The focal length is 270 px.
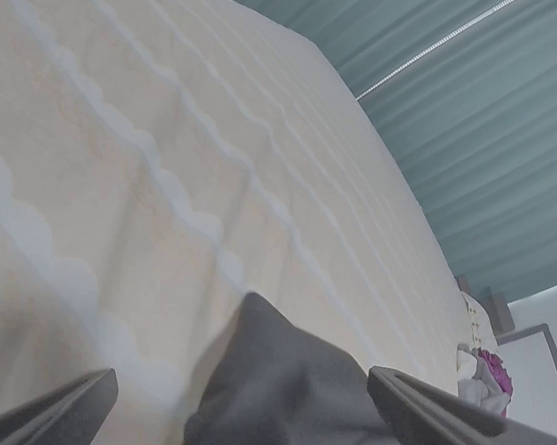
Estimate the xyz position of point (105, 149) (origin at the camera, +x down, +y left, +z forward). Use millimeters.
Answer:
(-38, 84, 118)

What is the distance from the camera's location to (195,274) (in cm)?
13.1

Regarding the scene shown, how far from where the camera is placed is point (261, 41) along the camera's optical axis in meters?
0.46

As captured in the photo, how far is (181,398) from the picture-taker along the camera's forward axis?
96 millimetres

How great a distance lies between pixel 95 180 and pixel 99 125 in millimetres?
36

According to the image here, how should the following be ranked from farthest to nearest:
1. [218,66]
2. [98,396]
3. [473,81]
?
[473,81]
[218,66]
[98,396]

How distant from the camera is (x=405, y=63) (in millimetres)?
1265

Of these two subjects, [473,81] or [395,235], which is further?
[473,81]

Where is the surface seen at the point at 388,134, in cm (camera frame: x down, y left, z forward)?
(-48.6, -61.3, 146.1)

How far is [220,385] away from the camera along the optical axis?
110 mm

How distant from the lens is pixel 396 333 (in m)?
0.32

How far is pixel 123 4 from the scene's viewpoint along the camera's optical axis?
0.19 m

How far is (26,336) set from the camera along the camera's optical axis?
0.06m

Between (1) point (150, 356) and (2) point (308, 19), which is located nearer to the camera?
(1) point (150, 356)

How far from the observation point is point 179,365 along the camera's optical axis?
0.336 feet

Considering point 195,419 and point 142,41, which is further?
point 142,41

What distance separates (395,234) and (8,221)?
56.2 cm

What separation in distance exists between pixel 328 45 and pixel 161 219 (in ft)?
5.22

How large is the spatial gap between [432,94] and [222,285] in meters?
1.58

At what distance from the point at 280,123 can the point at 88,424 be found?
31.3cm

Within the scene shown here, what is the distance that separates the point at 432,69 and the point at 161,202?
5.219 ft

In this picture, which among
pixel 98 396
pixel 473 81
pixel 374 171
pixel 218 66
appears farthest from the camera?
pixel 473 81

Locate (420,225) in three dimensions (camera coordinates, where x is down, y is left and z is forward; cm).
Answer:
(0.4, -52.0, 95.6)
